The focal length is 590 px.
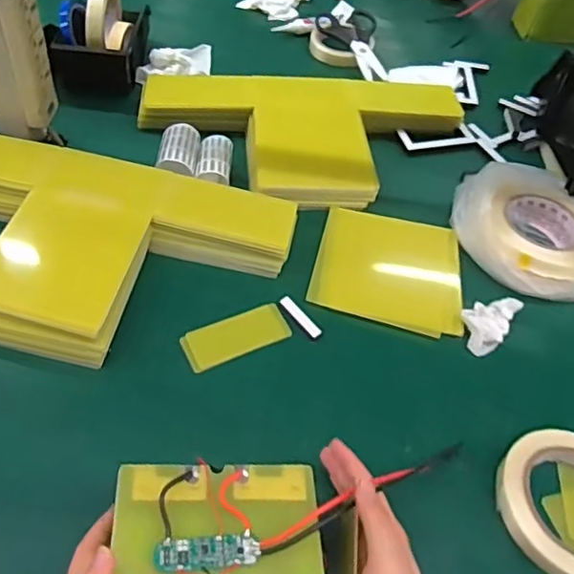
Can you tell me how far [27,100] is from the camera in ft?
2.046

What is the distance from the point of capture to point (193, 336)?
57.4 centimetres

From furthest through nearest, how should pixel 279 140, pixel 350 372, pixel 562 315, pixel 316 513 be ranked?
pixel 279 140, pixel 562 315, pixel 350 372, pixel 316 513

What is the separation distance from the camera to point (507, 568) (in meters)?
0.501

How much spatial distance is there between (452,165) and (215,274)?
0.365 m

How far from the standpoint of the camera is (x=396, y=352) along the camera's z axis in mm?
588

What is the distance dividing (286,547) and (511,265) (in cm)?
37.7

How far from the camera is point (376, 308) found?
2.012 feet

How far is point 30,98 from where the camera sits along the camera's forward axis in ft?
2.043

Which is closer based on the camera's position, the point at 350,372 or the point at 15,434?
the point at 15,434

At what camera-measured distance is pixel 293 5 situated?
95.0cm

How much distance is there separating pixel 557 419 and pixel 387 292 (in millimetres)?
183

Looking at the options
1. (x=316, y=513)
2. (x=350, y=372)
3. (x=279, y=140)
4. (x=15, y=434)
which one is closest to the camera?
(x=316, y=513)

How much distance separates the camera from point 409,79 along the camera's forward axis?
852mm

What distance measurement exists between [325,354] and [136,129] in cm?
39.9

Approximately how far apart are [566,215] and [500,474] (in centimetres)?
31.5

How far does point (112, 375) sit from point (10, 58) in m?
0.358

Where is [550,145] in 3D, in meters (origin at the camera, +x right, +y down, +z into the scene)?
(0.337, -0.192, 0.784)

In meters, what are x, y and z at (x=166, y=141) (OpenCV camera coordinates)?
(-0.147, -0.178, 0.670)

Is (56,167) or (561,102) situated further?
(561,102)

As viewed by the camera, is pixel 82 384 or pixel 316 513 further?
pixel 82 384

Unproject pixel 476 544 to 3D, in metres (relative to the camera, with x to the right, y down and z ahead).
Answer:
(0.141, 0.191, 0.508)

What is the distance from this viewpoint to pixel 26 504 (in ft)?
1.554
